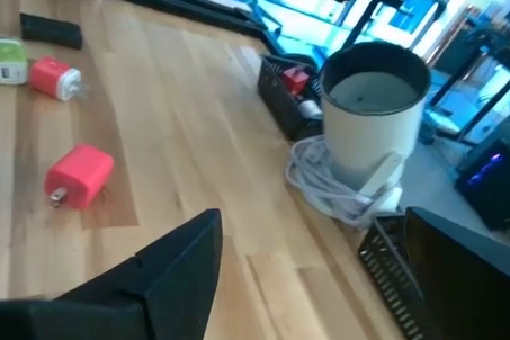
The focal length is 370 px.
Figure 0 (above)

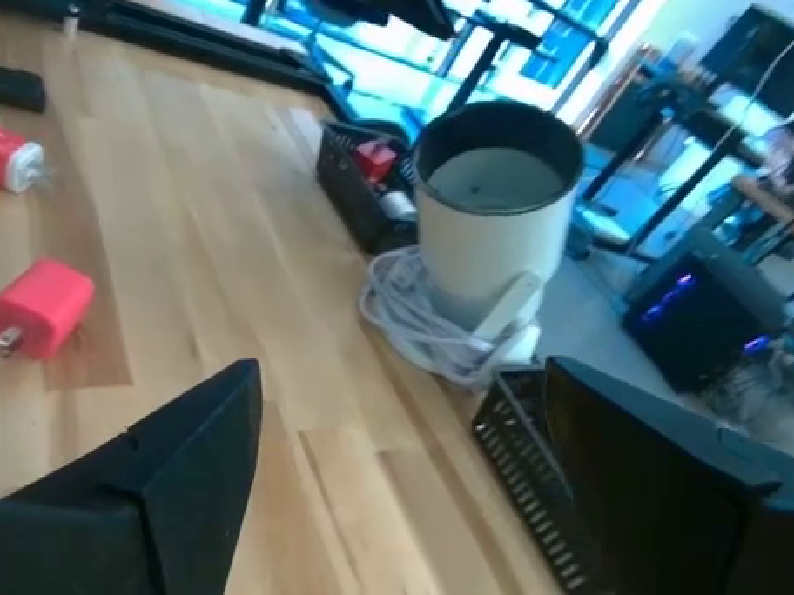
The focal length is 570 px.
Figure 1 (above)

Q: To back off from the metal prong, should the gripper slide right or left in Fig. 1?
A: right
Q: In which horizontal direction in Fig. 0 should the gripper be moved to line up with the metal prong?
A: left
